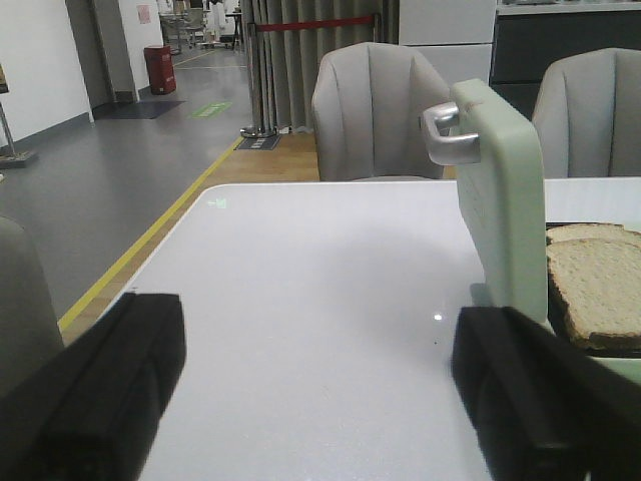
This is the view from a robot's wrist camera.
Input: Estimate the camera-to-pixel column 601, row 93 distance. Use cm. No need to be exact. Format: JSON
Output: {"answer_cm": 130}
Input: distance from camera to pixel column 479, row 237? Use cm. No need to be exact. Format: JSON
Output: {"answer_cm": 47}
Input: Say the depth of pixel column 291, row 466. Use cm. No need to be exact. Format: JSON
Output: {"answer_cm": 38}
